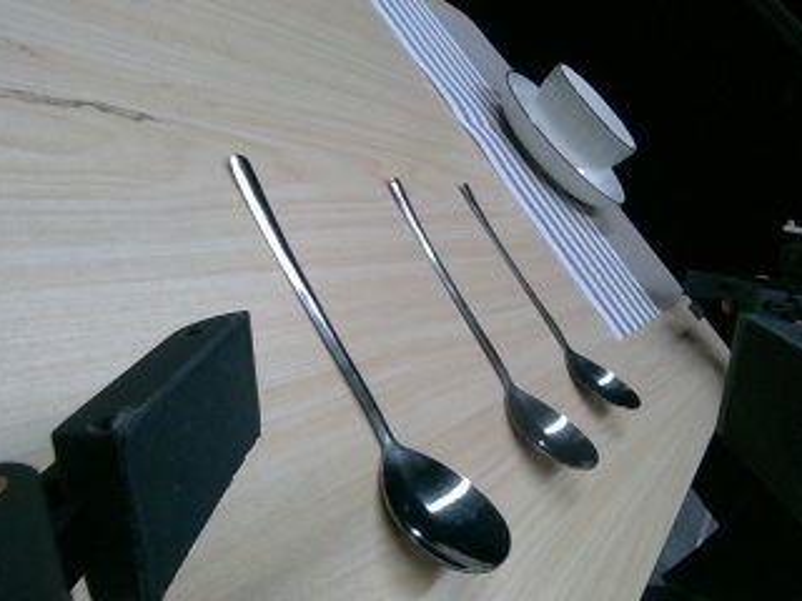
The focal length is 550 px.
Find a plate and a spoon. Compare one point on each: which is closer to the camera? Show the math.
Plate: at (595, 186), depth ≈ 51.1 cm
Spoon: at (447, 517), depth ≈ 17.4 cm
Comparison: 17.4 < 51.1
Closer: spoon
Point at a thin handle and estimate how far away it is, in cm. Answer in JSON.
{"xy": [239, 164], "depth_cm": 22.5}
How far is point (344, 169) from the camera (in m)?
0.287
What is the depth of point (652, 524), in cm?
28.2
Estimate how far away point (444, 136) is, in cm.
41.4
